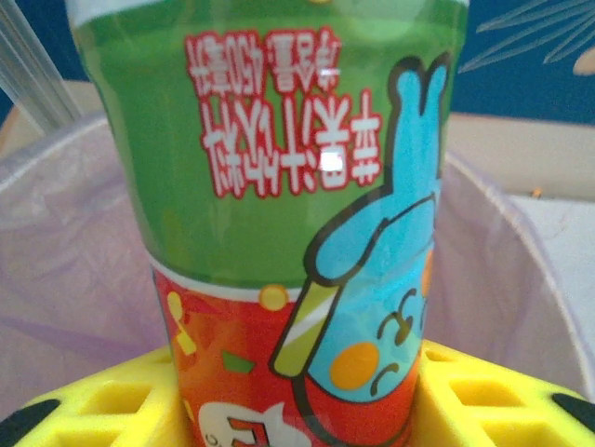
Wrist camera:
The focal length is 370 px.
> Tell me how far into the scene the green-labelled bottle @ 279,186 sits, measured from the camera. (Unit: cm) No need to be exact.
roughly 5 cm
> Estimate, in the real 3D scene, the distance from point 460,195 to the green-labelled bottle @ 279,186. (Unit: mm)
roughly 162 mm
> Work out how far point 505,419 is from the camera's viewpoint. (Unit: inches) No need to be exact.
roughly 2 in
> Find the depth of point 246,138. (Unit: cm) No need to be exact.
roughly 5 cm
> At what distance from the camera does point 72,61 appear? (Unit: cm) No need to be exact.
roughly 39 cm
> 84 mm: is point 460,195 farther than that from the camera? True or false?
true
